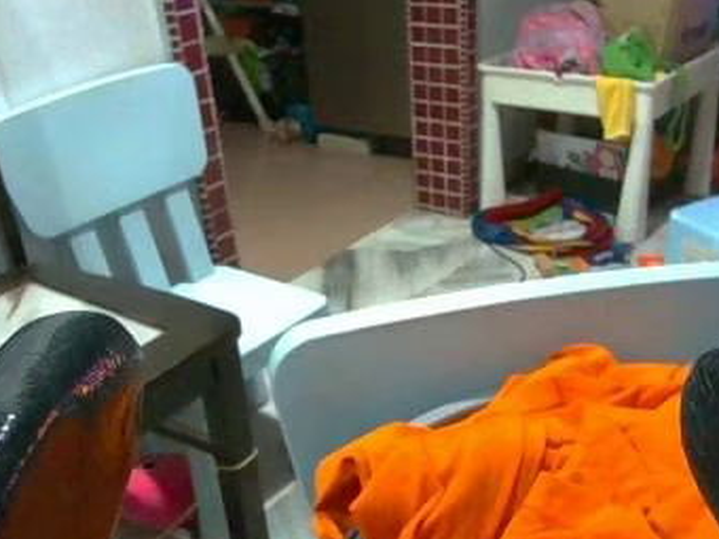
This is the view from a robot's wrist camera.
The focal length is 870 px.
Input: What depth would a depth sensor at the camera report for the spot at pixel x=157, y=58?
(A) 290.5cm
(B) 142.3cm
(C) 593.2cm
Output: B
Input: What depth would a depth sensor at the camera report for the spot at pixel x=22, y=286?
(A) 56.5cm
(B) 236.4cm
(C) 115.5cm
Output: C
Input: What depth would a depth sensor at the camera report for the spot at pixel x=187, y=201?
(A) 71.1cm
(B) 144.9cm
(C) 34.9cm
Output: B
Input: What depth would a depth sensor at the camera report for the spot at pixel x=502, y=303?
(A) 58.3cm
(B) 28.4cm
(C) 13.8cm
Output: A
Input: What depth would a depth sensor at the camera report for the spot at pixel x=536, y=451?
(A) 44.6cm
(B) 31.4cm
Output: A
